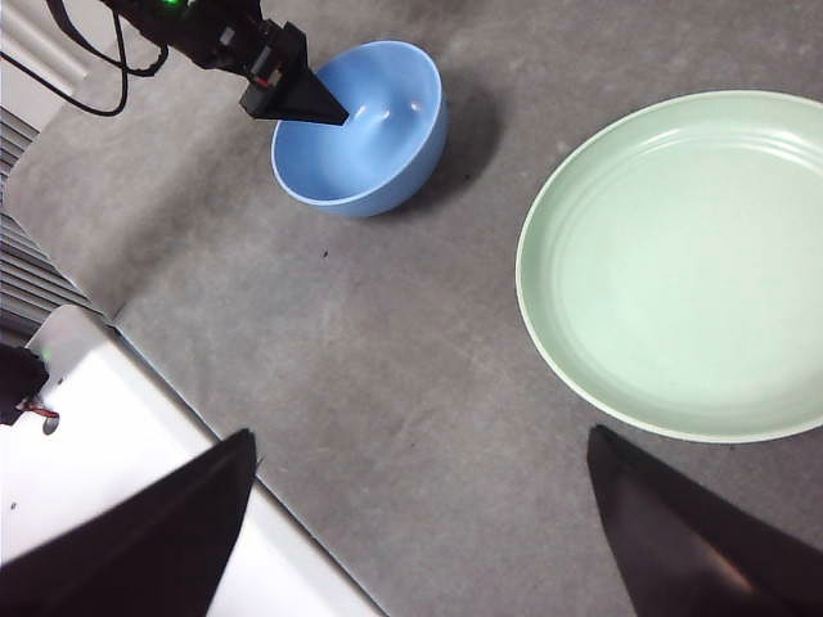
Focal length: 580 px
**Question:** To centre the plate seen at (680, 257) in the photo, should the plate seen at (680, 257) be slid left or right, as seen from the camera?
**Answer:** left

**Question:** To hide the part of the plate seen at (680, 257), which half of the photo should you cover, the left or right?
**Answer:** right

